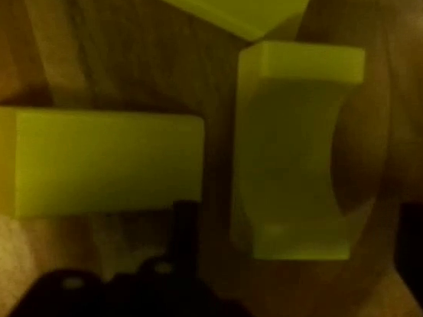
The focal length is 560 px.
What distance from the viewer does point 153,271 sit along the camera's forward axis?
120mm

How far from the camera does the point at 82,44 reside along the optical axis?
166mm

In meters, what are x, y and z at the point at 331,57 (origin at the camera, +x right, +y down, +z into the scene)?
(0.034, -0.028, 0.160)

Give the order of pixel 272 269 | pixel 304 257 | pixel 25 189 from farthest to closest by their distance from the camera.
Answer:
pixel 272 269, pixel 304 257, pixel 25 189

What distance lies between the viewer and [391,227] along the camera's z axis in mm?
189

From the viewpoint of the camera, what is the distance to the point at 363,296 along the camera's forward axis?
18.7cm

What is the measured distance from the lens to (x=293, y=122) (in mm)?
172

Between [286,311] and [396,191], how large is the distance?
0.055 meters

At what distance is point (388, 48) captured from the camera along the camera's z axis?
18.6 centimetres

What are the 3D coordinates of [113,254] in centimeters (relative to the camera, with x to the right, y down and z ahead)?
(-3.1, 3.0, 17.4)

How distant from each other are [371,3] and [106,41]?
86mm

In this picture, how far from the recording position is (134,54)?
0.171m

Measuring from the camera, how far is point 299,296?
0.621 ft

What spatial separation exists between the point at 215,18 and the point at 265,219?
0.061 meters

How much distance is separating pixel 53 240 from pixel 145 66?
60 mm

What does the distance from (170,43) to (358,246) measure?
92 millimetres

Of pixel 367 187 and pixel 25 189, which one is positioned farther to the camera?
pixel 367 187

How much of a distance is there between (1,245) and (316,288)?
10.3 cm

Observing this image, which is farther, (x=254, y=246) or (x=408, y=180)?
(x=408, y=180)

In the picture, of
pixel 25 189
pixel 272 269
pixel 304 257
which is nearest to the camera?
pixel 25 189

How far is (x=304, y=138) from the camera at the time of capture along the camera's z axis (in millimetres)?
176

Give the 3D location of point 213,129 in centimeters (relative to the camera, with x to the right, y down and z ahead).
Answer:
(0.1, -0.9, 17.9)

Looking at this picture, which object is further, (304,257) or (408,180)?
(408,180)
